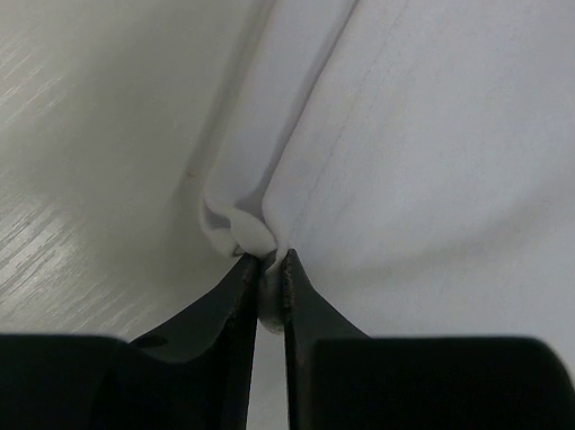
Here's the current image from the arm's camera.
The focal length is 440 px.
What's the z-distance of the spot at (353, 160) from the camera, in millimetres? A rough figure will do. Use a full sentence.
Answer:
The z-distance from the camera to the spot at (353, 160) is 156 mm.
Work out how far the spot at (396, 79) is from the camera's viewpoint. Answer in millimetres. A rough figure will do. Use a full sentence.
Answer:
By my estimate, the spot at (396, 79) is 156 mm from the camera.
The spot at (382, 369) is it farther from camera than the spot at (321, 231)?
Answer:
Nope
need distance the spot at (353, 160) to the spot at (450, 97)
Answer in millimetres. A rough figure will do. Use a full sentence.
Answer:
The straight-line distance between the spot at (353, 160) and the spot at (450, 97) is 45 mm.
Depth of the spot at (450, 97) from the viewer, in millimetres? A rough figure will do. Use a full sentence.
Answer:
Relative to the camera, the spot at (450, 97) sits at a depth of 163 mm.
